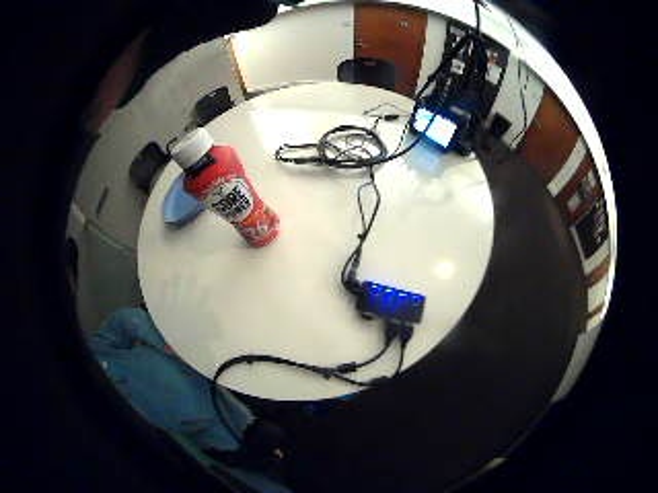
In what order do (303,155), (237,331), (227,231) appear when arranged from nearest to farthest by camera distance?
(237,331), (227,231), (303,155)

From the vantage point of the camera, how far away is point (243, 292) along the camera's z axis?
21.9 cm

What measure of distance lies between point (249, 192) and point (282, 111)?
547mm

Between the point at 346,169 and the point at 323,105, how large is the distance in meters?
0.399

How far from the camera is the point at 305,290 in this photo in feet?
0.716

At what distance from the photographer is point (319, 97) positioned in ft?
1.739

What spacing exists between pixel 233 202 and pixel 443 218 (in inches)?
13.47

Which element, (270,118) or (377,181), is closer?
(377,181)

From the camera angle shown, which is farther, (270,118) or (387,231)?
(270,118)

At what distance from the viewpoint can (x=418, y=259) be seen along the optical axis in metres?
0.232

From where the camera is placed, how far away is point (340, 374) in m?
0.165

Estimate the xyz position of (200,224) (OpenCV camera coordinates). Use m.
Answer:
(-0.303, -0.029, 0.282)

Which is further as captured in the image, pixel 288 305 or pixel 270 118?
pixel 270 118

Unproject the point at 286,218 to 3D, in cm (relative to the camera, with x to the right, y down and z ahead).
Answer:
(-8.5, -3.4, 27.2)

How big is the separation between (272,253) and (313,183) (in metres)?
0.160

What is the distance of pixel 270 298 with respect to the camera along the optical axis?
0.214 m

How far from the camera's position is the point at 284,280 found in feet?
0.740

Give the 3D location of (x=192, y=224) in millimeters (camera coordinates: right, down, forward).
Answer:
(-335, -30, 283)

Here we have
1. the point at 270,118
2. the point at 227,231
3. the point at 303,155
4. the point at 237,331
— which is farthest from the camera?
the point at 270,118

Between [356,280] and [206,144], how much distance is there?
0.763 ft

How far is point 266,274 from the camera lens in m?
0.231

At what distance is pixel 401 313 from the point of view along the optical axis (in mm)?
182

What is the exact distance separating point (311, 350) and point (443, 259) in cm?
25.1
